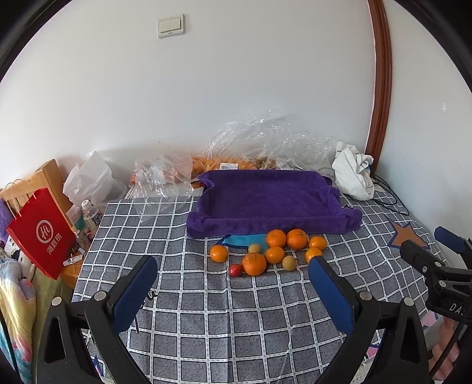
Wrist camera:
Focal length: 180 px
**Question:** Which way, closer to the camera or farther from it, must the small red fruit at pixel (235, 268) be carried to arrive at the purple cloth-lined tray at pixel (248, 201)?
A) farther
B) closer
**Answer:** A)

**Question:** With the purple cloth-lined tray at pixel (248, 201) as the destination, does the orange at pixel (254, 263) travel closer to the camera or farther from the camera?
A) closer
B) farther
**Answer:** B)

**Question:** Does the width of the orange at pixel (254, 263) fall short of 0.054m?
A) Yes
B) No
**Answer:** A)

**Question:** On screen, relative to the orange at pixel (254, 263), is the purple cloth-lined tray at pixel (248, 201) up or down?
A) up
B) down
**Answer:** A)

